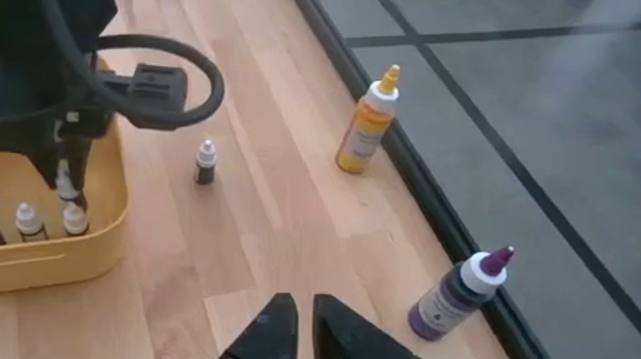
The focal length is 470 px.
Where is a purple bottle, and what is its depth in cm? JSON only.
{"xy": [467, 289], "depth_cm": 33.6}
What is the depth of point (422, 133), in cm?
182.8
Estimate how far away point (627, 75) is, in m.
2.334
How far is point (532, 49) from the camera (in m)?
2.343
